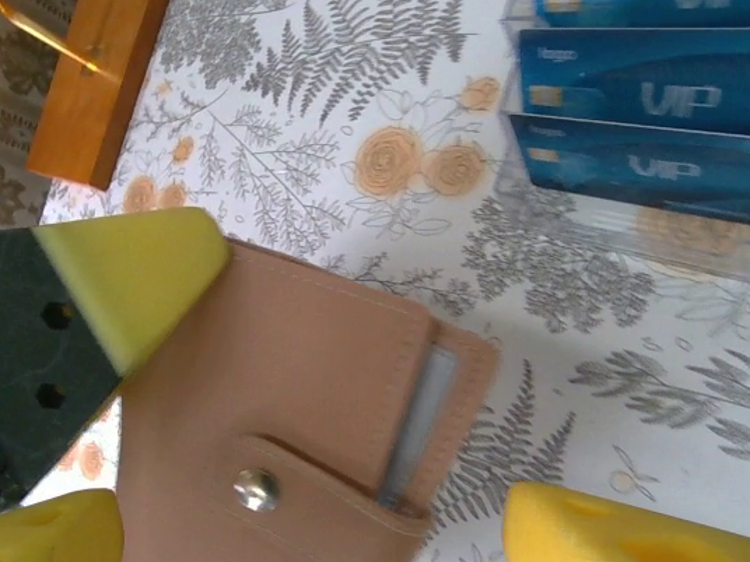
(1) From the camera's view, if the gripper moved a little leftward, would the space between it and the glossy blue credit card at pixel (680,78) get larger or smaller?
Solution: Larger.
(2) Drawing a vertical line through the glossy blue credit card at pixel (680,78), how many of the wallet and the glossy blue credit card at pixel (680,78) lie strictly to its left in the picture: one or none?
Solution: One.
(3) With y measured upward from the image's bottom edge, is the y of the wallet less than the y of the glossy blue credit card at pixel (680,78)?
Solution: Yes.
